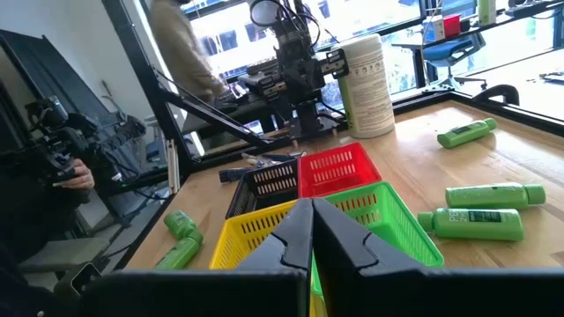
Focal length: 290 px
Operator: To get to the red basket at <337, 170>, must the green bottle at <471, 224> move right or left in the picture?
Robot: left
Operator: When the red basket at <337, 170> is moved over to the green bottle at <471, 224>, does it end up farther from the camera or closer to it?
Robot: closer
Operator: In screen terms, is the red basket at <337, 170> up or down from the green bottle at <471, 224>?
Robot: up
